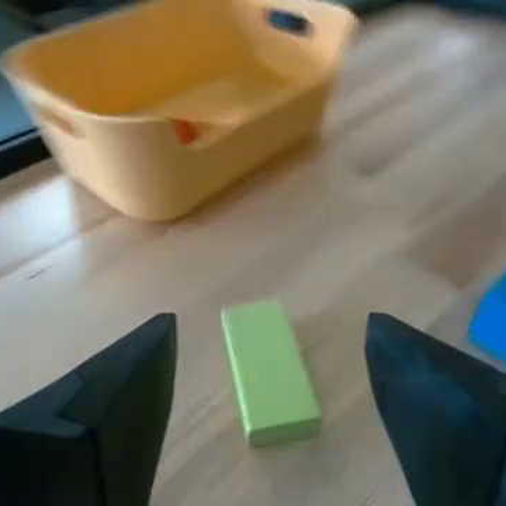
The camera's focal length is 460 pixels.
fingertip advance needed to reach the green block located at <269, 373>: 7 cm.
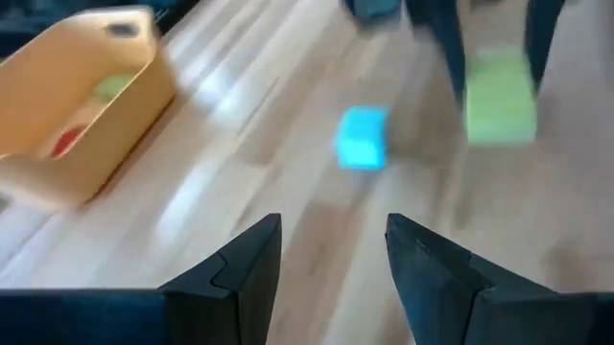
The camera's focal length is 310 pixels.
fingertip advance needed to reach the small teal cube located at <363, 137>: 10 cm.
